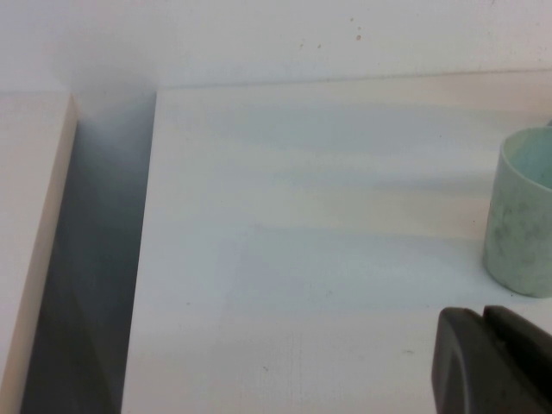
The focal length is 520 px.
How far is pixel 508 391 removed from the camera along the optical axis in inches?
3.07

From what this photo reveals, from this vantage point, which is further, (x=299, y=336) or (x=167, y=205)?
(x=167, y=205)

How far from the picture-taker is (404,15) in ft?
1.934

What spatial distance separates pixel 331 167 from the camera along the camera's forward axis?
47.5cm

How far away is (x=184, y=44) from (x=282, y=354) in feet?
1.341

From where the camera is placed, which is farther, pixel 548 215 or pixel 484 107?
pixel 484 107

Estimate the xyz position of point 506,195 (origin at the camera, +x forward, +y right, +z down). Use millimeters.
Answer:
(303, 135, -11)

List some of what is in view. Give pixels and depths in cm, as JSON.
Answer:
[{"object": "pale green cup", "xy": [526, 216], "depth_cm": 29.7}]

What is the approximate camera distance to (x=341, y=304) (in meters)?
0.342

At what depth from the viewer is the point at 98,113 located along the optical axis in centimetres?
63.6

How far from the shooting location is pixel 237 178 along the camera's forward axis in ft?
1.518

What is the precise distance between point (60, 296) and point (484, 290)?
0.641 metres

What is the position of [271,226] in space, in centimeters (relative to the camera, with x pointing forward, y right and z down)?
(40.8, -0.1, 1.0)

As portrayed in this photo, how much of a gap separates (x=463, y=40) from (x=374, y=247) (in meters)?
0.351

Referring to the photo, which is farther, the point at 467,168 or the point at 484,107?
the point at 484,107

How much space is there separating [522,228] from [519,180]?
0.031 meters

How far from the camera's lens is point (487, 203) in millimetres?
428

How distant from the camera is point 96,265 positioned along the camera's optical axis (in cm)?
76.4
